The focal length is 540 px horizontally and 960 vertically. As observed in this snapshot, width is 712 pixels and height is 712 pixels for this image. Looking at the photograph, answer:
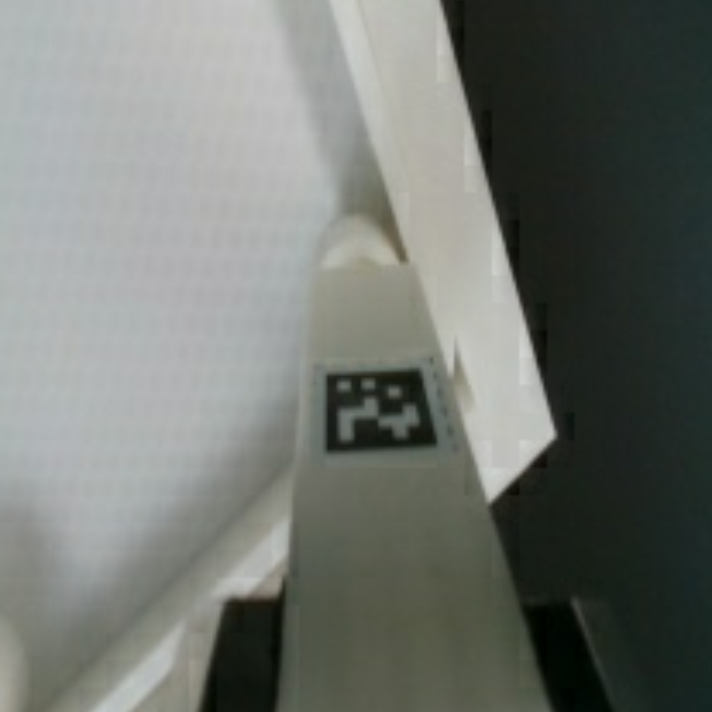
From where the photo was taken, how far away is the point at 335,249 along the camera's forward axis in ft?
0.594

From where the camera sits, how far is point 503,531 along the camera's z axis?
8.38 inches

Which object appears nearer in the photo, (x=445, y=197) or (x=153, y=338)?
(x=445, y=197)

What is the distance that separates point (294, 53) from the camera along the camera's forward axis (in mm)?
179

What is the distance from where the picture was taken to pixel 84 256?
0.186m

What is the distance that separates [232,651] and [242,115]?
126 mm

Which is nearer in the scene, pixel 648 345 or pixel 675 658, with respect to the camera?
pixel 648 345

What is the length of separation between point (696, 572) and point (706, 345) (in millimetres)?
54

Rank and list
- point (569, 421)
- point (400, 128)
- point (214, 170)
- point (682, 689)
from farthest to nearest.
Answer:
point (682, 689) → point (569, 421) → point (214, 170) → point (400, 128)

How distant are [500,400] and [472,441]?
1.2cm

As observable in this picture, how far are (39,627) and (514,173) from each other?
0.654 feet

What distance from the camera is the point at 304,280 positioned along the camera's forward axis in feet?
0.628

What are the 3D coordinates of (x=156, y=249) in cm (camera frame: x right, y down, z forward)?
(-6.8, -2.1, 18.7)

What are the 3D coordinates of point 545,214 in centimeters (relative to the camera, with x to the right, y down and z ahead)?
(6.7, -2.8, 19.3)

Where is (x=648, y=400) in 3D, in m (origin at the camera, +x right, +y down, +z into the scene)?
(0.111, 0.010, 0.207)

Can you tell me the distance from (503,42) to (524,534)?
0.344 ft

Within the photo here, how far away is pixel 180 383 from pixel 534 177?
13.2cm

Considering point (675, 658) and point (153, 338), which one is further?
point (675, 658)

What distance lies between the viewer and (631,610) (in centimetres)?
22.2

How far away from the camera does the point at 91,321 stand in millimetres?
190

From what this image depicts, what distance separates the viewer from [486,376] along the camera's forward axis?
0.174 meters

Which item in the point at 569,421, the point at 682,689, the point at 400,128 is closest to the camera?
the point at 400,128

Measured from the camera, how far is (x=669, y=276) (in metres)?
0.200
